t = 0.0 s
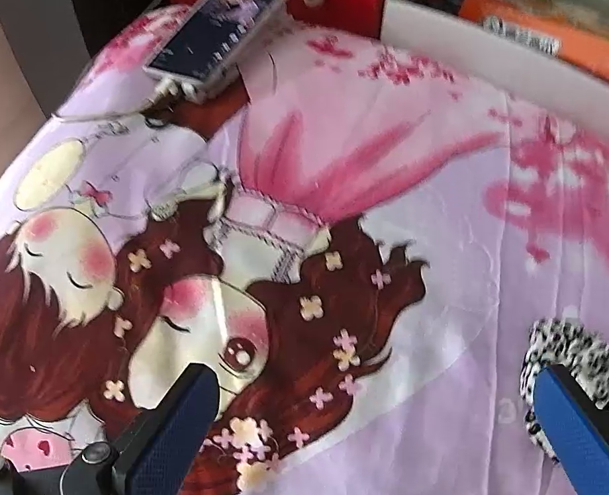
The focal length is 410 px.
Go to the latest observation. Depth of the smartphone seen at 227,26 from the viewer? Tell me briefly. Estimated at 31 cm.
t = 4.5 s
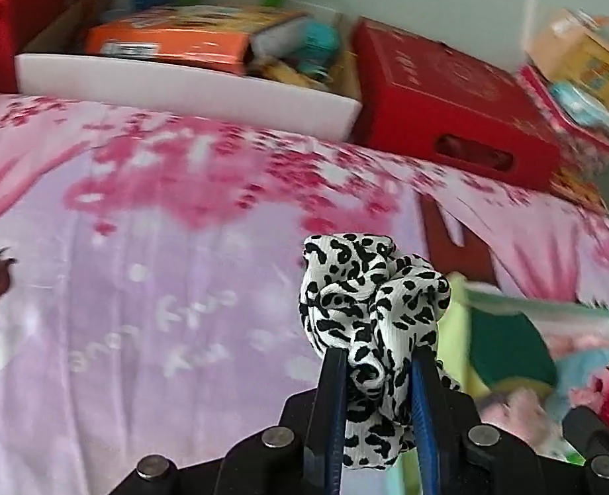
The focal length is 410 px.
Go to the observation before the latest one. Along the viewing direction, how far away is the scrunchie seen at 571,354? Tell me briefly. Approximately 17 cm.
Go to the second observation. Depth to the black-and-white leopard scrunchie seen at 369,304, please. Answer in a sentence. It's 12 cm away.
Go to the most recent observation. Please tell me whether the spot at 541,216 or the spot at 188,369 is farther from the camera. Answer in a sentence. It would be the spot at 541,216.
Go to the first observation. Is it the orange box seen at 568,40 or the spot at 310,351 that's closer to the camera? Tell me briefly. Looks like the spot at 310,351.
